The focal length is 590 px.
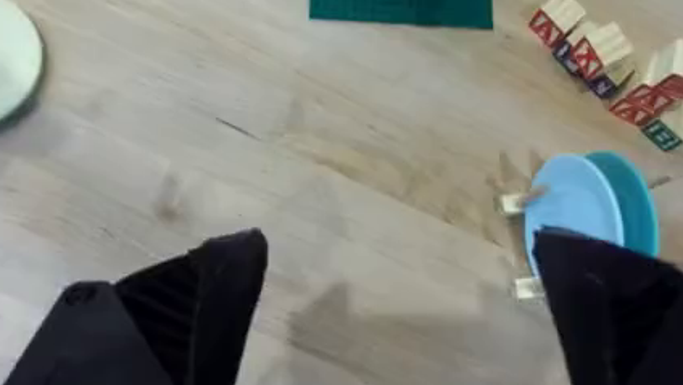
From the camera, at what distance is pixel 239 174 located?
471 mm

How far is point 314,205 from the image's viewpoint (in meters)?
0.47

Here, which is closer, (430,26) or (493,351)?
(493,351)

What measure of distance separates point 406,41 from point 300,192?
160 mm

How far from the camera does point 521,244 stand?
46.9cm

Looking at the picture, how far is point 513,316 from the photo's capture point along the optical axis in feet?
1.50

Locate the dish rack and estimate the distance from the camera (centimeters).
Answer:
(517, 205), 45.6 centimeters

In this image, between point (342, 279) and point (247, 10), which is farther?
point (247, 10)

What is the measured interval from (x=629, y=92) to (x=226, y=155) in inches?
12.90

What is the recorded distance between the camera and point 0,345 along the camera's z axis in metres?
0.44

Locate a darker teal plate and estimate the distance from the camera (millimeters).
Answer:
(635,197), 367 millimeters

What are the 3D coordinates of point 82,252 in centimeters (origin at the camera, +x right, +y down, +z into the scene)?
(-18.9, 4.4, 45.3)

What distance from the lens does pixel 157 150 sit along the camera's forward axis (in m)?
0.47

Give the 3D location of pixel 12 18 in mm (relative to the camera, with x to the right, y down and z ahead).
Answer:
(-254, -135, 485)

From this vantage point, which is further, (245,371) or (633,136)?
(633,136)

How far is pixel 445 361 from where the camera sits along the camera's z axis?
446 mm

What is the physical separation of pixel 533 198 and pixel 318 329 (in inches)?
7.57

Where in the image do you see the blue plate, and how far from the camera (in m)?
(575,208), 0.399 m

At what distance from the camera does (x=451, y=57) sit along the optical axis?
1.649 ft

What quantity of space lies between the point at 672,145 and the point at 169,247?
418 mm
